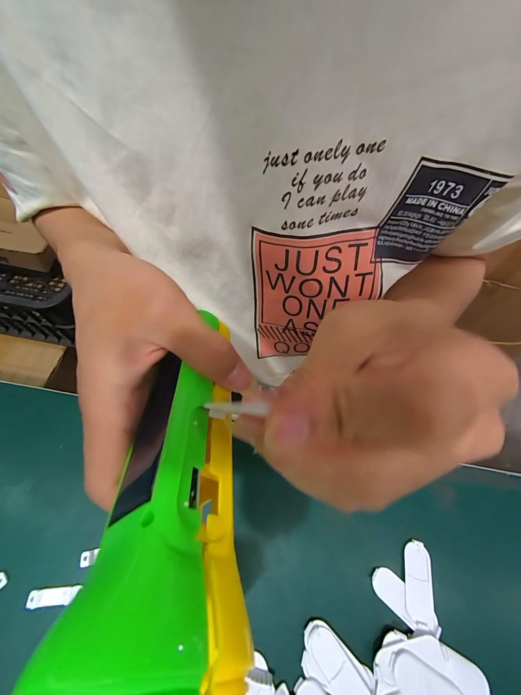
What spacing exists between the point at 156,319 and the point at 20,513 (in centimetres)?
23.2

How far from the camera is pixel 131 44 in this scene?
12.1 cm

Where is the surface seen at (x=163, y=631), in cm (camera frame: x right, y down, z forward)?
(-2.3, 6.8, 6.4)

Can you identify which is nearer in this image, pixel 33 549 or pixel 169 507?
pixel 169 507

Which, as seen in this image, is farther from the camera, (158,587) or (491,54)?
(491,54)

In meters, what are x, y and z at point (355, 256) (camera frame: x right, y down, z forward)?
(0.066, -0.063, 0.187)

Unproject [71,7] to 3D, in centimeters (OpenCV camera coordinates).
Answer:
(-8.1, -14.7, 11.6)

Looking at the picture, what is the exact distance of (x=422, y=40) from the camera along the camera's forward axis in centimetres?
11.6

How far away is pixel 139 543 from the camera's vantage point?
0.249ft

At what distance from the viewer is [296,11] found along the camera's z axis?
110 millimetres

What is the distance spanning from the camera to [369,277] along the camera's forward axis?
0.20 m

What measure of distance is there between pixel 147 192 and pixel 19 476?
0.26 metres

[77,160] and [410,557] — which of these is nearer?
[77,160]

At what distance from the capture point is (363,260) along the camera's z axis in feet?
0.62

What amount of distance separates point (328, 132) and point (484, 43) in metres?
0.07

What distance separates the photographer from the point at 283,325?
24.3 centimetres

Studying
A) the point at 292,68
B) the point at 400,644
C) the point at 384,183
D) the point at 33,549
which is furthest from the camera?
the point at 33,549

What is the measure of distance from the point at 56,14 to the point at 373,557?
1.222 feet

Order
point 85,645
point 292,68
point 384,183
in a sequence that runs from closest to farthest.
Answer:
point 85,645 < point 292,68 < point 384,183

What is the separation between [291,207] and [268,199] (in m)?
0.01

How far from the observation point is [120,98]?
13.6 centimetres

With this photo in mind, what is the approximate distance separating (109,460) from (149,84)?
176 millimetres

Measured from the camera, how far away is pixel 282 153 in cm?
14.2
